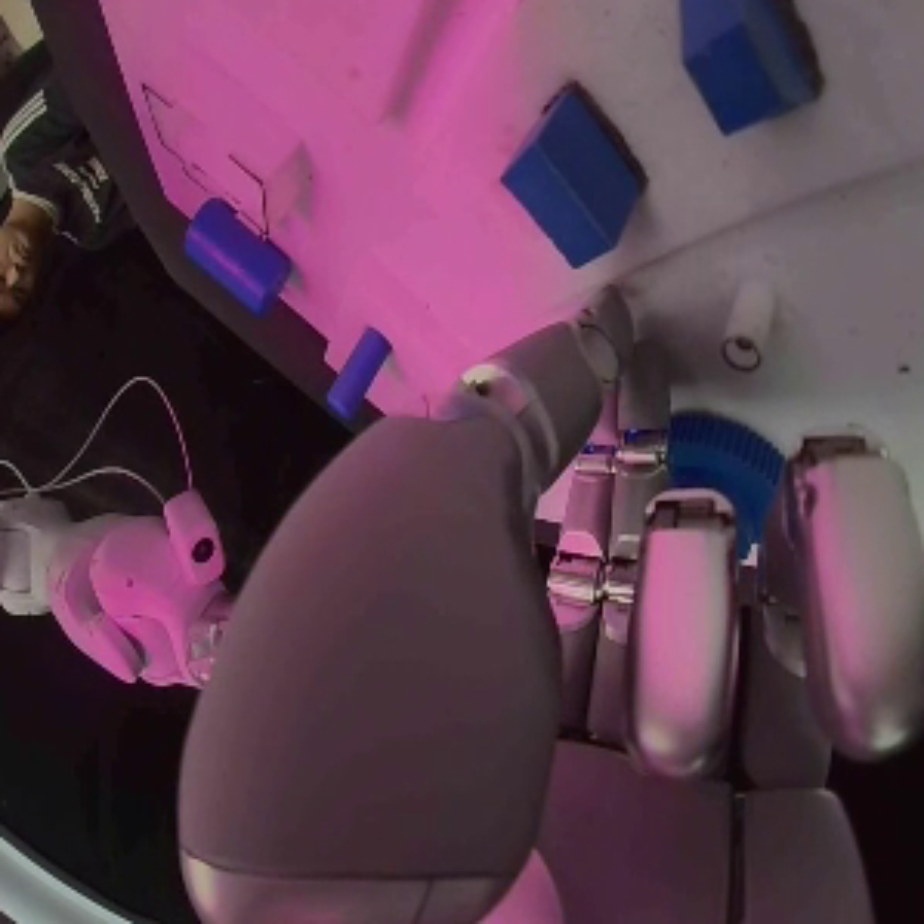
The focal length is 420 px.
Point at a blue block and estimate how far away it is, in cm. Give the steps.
Location: (576, 174)
Opposite edges: (534, 127), (619, 229)
Size in the image = √((619 - 534)² + (229 - 127)²) = 133 px
Physical size ≈ 2.1 cm
Depth = focal length × physical size / size in the image = 420 × 2.1 / 133 = 6.6 cm
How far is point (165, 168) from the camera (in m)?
0.196
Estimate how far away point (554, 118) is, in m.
0.061
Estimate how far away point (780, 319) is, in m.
0.086
